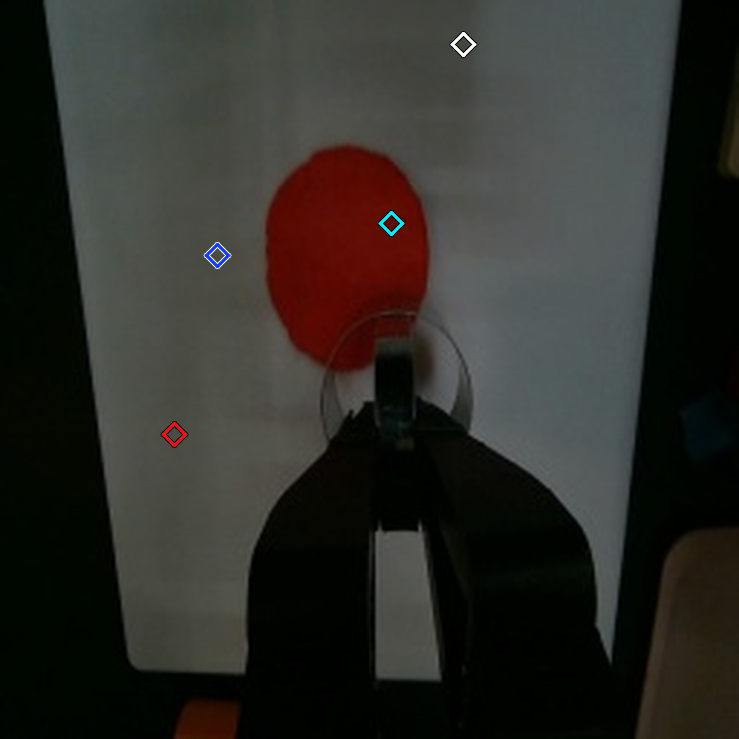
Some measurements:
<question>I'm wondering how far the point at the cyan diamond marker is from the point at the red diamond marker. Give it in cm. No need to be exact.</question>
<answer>14 cm.</answer>
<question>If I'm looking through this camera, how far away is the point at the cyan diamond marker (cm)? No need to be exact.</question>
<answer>22 cm.</answer>
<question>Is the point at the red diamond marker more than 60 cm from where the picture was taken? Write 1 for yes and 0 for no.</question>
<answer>0</answer>
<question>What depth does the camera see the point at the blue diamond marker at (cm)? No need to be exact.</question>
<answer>23 cm.</answer>
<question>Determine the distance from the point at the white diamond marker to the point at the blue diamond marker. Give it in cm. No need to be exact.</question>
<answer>14 cm.</answer>
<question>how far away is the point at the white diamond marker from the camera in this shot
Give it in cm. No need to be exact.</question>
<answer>21 cm.</answer>
